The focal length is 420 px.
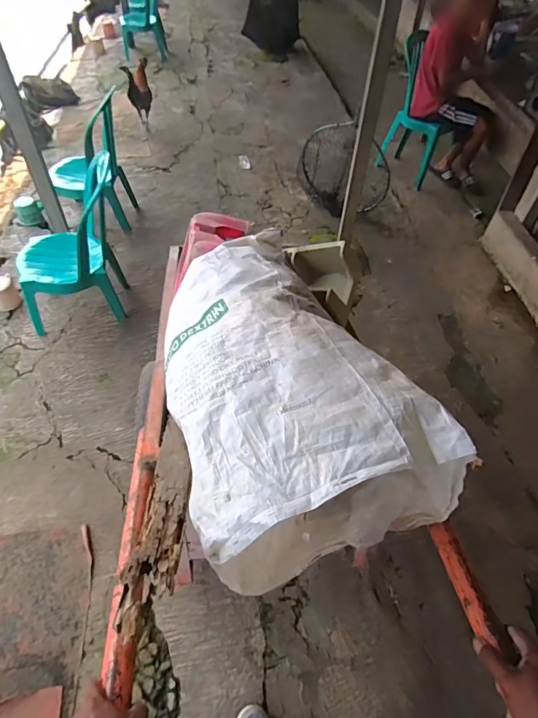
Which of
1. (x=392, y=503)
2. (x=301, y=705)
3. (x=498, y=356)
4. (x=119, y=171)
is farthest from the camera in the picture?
(x=119, y=171)

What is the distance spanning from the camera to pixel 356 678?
1257mm

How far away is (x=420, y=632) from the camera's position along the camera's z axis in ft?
4.290

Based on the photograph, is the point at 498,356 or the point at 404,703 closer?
the point at 404,703

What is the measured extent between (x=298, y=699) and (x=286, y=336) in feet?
3.799

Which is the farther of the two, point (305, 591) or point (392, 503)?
point (305, 591)

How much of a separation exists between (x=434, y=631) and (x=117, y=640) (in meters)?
1.143

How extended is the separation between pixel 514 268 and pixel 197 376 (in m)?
2.480

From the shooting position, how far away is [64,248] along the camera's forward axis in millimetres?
1945

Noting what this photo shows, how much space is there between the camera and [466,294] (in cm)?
220.5

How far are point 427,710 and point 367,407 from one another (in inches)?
46.32

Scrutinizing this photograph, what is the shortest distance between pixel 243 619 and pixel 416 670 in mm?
534

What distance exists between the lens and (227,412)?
1.899ft

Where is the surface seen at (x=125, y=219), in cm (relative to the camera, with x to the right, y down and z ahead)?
(-86.7, -84.5, 256.7)

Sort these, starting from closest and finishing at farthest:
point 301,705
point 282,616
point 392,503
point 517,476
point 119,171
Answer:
1. point 392,503
2. point 301,705
3. point 282,616
4. point 517,476
5. point 119,171

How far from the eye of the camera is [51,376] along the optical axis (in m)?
1.847

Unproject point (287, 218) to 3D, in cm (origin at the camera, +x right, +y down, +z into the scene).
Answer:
(12.1, -91.4, 276.2)

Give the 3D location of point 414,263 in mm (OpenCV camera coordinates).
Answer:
(812, -531, 2369)

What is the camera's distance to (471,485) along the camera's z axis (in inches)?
66.38

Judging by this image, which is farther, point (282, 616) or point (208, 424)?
point (282, 616)

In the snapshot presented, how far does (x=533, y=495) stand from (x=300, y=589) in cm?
100.4

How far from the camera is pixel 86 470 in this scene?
1.591 m

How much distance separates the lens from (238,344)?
0.673 m
